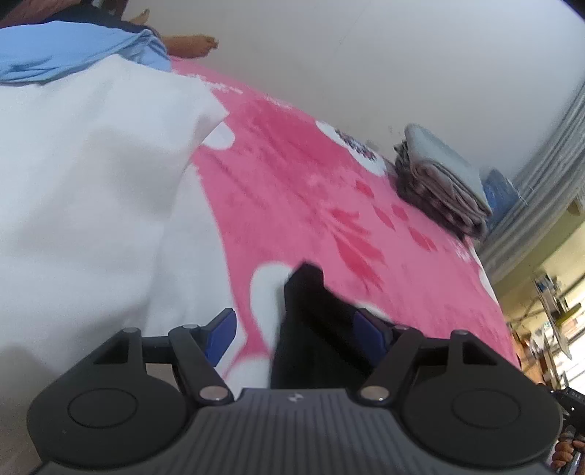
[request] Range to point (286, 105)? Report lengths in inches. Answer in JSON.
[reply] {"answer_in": 23.5}
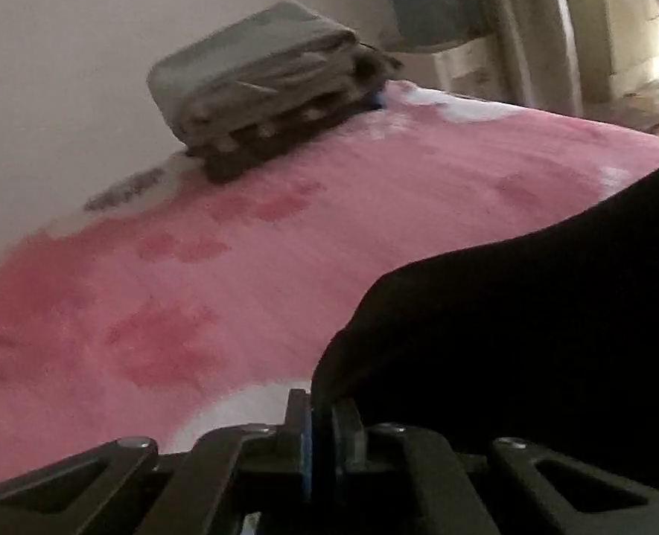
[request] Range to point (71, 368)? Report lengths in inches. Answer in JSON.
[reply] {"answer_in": 15.1}
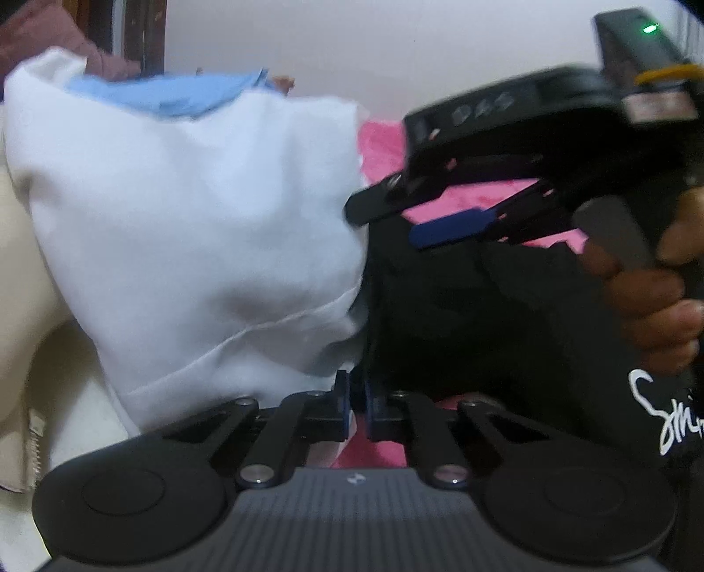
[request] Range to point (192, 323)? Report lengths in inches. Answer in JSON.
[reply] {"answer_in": 3.9}
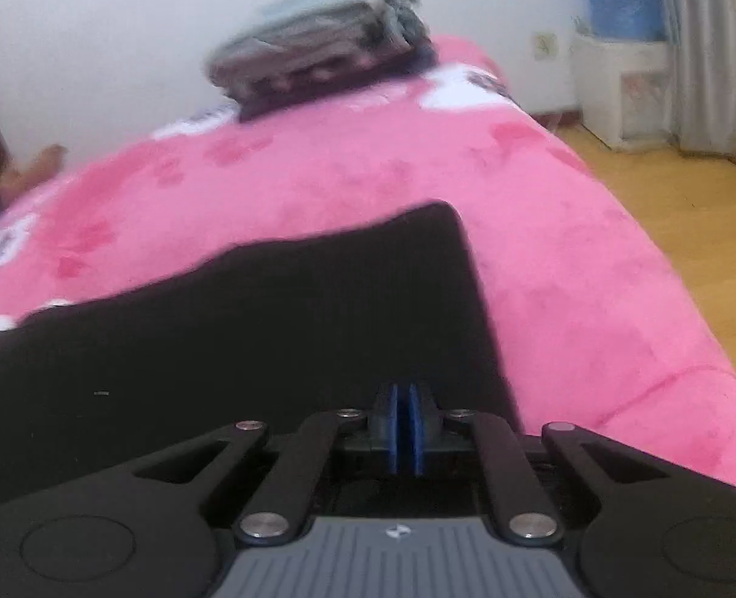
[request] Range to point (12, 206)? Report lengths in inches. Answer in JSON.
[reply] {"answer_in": 31.5}
